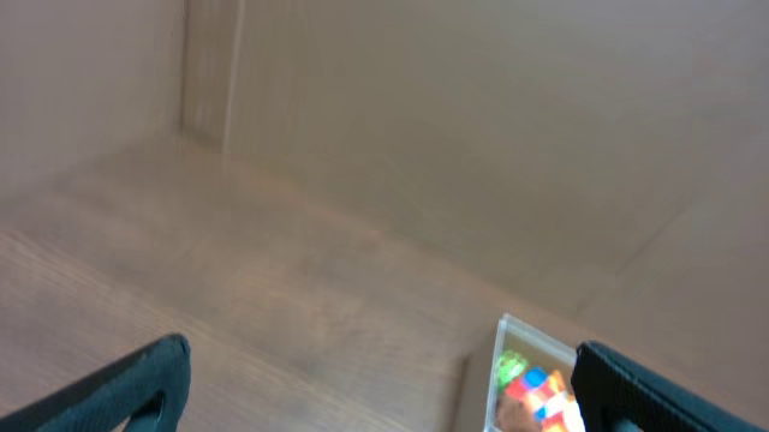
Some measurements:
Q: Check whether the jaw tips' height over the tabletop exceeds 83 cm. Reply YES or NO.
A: NO
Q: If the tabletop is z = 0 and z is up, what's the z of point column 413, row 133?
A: About 20.9 cm
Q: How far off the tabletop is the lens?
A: About 47.3 cm
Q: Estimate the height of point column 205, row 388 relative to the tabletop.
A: About 0.0 cm
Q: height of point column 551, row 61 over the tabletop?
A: About 40.2 cm
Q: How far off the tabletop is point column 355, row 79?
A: About 25.5 cm
